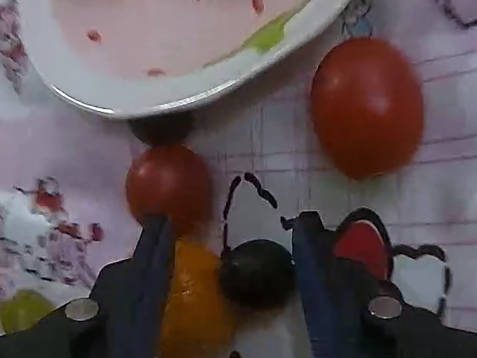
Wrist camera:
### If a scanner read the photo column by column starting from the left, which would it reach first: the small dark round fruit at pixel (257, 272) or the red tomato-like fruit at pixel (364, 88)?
The small dark round fruit

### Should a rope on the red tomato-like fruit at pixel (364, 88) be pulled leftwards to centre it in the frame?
Yes

